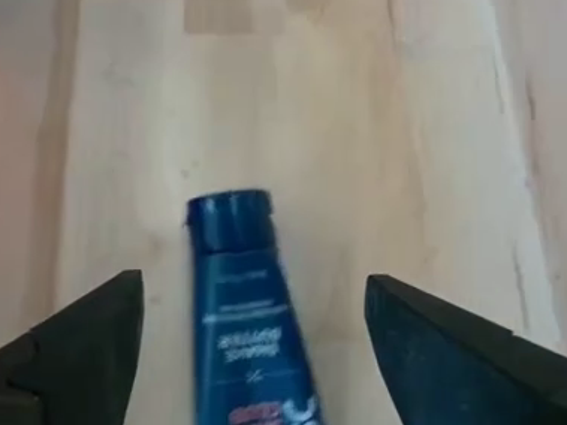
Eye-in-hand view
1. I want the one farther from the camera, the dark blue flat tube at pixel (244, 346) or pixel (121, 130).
pixel (121, 130)
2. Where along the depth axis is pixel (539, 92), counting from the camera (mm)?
218
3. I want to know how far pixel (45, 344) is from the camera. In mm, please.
66
